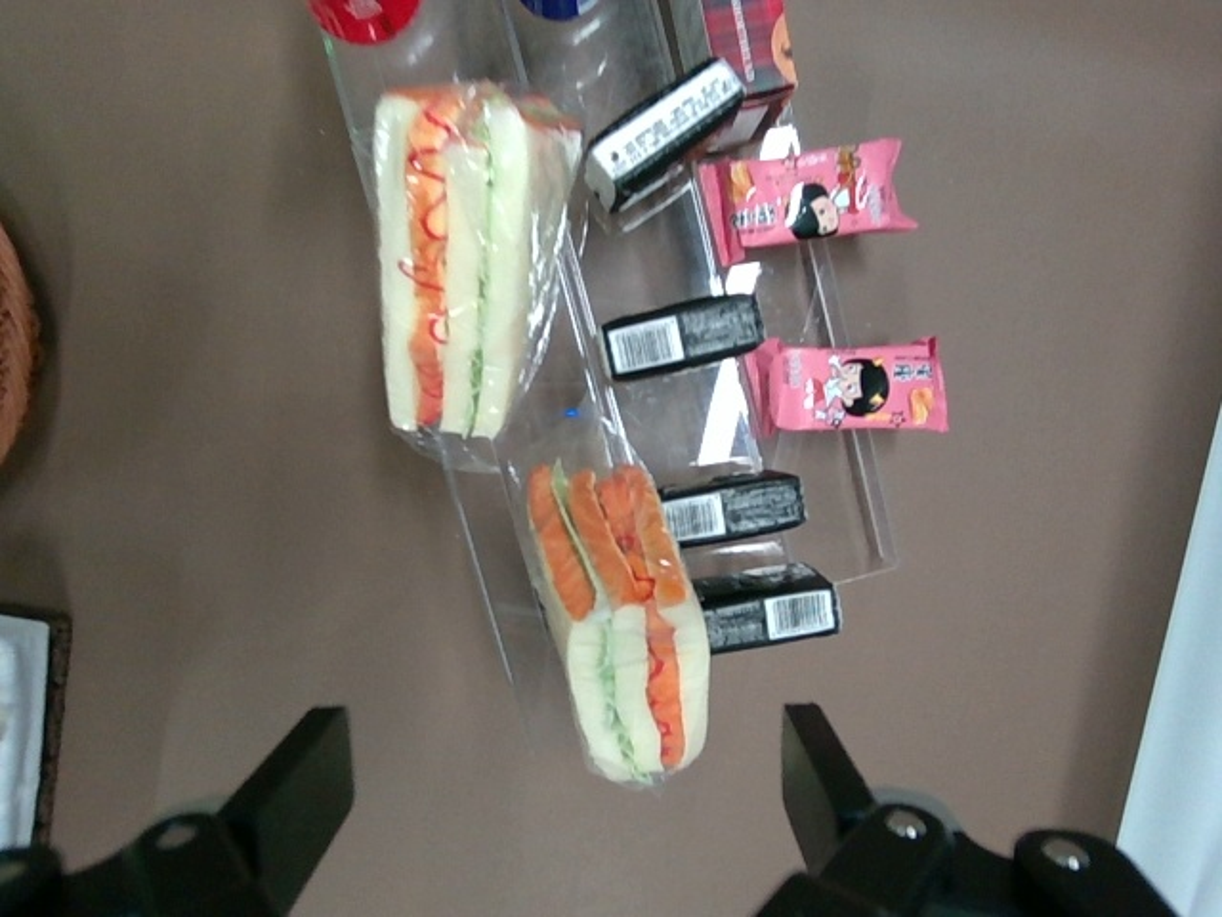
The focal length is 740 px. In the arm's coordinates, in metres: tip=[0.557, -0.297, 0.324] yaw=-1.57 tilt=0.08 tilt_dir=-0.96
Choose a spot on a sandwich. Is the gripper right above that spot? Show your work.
Sandwich: pixel (611, 631)
Where the gripper would land: (574, 604)
Error right in the picture: about 0.012 m
Error up in the picture: about -0.008 m
Picture right, in the arm's axes = (cos(yaw), sin(yaw)) = (cos(-1.57), sin(-1.57)) = (0.001, -1.000)
Picture up, in the arm's axes = (-sin(yaw), cos(yaw)) = (1.000, 0.001)
Move = error right * picture right + error up * picture up = 0.012 * (0.001, -1.000) + (-0.008) * (1.000, 0.001) = (-0.008, -0.012) m
Goal = tip + move = (0.557, -0.297) + (-0.008, -0.012) = (0.549, -0.309) m
Length of the move = sqrt((-0.008)^2 + (-0.012)^2) = 0.014 m
Lined up (within 0.02 m)? 0.014 < 0.02, so yes
